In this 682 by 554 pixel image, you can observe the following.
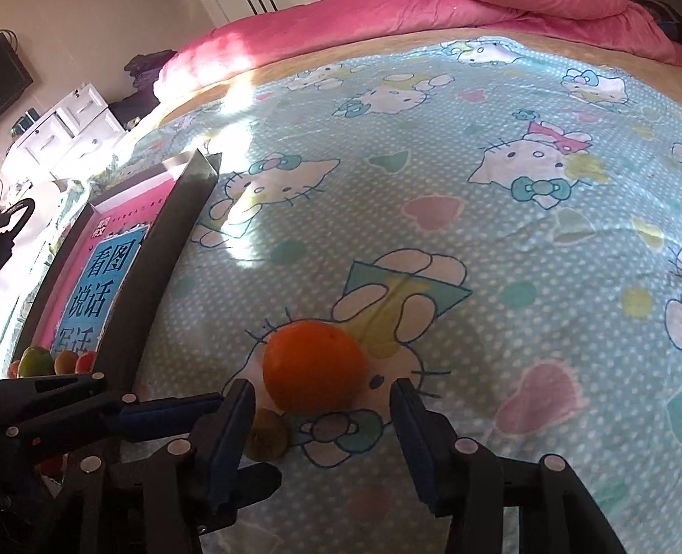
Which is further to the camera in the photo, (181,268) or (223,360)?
(181,268)

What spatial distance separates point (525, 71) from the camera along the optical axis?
10.17 inches

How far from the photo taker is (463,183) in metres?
0.179

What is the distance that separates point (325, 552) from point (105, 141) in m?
1.738

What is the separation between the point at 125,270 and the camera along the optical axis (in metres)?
0.231

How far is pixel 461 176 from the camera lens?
18.3 centimetres

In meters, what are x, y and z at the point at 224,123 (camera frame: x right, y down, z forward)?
(-0.154, -0.213, 0.371)

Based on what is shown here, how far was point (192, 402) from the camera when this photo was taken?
0.118 meters

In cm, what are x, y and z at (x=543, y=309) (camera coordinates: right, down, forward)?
(9.0, 1.2, 11.8)

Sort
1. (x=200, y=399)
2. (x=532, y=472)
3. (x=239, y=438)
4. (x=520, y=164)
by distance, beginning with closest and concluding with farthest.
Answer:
(x=532, y=472)
(x=239, y=438)
(x=200, y=399)
(x=520, y=164)

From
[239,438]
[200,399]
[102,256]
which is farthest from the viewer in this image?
[102,256]

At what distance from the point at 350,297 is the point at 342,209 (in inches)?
2.59

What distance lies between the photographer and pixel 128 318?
17.2 cm

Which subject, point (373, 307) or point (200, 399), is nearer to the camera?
point (200, 399)

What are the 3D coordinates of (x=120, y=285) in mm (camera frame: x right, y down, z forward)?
(-187, 4, 220)

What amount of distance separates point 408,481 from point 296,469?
47mm

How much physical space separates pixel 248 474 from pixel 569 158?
0.257 metres

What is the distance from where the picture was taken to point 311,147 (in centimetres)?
25.8

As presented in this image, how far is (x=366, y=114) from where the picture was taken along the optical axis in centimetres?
26.8

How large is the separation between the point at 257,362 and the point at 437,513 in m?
0.116

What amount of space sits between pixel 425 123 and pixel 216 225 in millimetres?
188

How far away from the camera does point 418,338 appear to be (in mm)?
133

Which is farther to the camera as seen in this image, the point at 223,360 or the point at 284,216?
the point at 284,216
